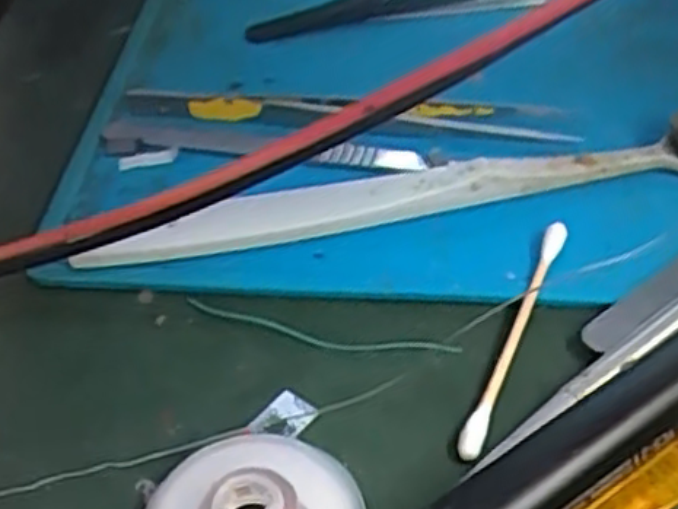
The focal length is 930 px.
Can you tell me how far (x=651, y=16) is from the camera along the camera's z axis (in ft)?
1.040

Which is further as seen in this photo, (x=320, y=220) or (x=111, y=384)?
(x=320, y=220)

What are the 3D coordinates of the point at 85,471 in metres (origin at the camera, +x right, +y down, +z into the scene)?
(-0.055, 0.047, 0.197)

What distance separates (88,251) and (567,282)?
4.56 inches

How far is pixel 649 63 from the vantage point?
298mm

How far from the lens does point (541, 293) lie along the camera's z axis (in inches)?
8.70

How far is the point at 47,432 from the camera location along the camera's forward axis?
0.672ft

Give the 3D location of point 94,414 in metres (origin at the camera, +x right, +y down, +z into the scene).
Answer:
(-0.056, 0.036, 0.208)

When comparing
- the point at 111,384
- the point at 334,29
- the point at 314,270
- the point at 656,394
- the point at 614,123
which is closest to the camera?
the point at 656,394

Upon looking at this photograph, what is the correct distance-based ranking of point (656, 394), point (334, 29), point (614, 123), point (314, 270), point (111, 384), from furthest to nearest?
point (334, 29)
point (614, 123)
point (314, 270)
point (111, 384)
point (656, 394)

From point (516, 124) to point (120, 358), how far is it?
0.427ft

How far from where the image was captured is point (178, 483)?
0.619 feet

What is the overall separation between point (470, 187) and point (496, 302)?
0.114 ft

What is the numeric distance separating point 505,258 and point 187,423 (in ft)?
0.290

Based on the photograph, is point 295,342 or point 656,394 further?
point 295,342

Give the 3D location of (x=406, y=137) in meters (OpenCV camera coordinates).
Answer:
(0.019, -0.033, 0.269)

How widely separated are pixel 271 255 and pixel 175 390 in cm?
4.6

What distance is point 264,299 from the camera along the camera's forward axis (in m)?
0.229

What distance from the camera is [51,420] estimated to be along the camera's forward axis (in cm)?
20.8

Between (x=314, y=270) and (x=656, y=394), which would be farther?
(x=314, y=270)

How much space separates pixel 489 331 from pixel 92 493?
0.097m

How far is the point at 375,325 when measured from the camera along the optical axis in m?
0.222

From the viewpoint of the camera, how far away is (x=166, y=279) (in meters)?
0.235
